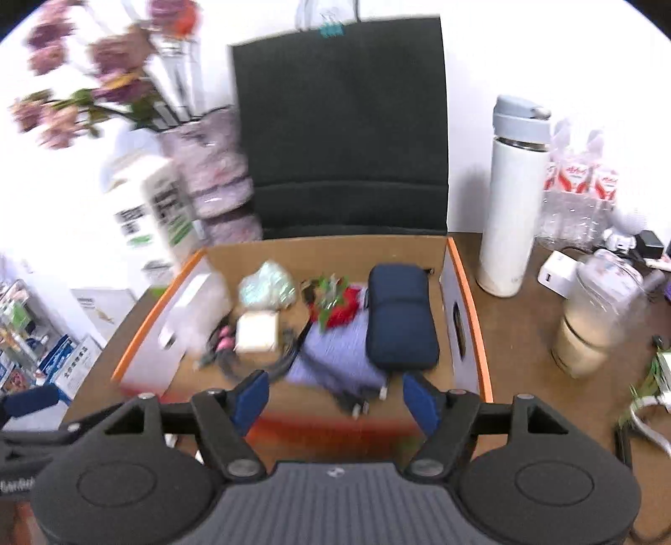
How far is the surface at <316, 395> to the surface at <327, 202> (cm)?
Approximately 23.7 cm.

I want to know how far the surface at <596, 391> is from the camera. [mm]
Approximately 233 mm.

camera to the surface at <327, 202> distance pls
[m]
Approximately 0.384 m.

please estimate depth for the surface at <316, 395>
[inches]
Approximately 11.3 in.

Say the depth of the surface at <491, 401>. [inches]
Approximately 7.3 in.

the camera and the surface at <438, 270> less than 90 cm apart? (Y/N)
Y.

